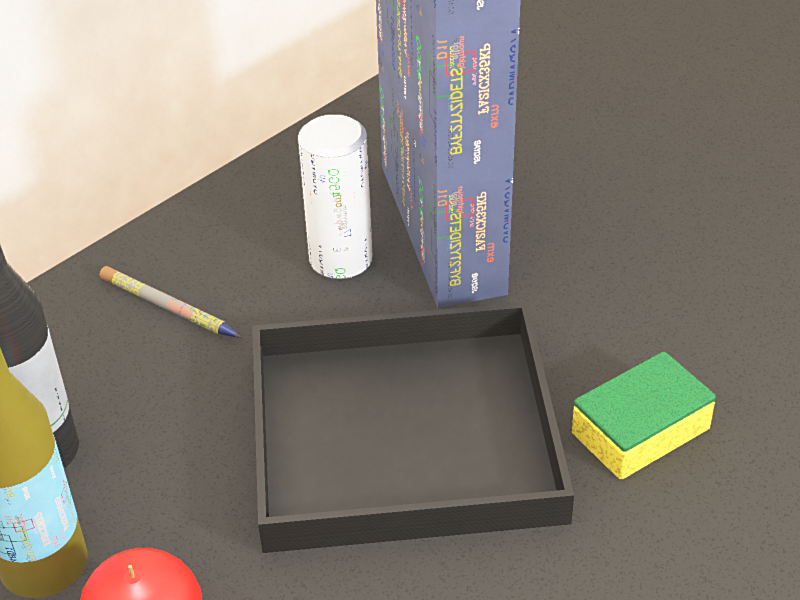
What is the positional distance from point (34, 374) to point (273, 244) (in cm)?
29.9

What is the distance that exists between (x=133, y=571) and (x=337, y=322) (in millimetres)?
288

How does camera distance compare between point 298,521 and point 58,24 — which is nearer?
point 298,521

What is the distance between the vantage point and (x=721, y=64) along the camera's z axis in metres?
1.363

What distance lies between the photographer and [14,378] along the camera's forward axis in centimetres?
83.1

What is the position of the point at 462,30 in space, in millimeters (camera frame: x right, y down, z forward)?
(43, -184, 944)

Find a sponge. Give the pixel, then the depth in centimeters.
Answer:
[642,414], 98.1 centimeters

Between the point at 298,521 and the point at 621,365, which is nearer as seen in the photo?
the point at 298,521

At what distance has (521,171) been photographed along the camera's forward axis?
1.246 metres

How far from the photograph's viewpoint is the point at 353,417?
1030 millimetres

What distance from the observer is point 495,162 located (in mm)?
1030

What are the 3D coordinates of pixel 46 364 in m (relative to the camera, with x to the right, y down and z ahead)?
(-0.241, 0.044, 0.942)

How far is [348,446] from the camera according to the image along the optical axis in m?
1.009

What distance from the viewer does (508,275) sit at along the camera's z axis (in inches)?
43.79

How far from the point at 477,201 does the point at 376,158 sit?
0.235 meters

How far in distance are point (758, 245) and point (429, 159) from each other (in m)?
0.313

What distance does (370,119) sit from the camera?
51.55 inches

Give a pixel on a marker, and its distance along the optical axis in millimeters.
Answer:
[167, 302], 1116 millimeters

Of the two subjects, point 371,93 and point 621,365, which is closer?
point 621,365
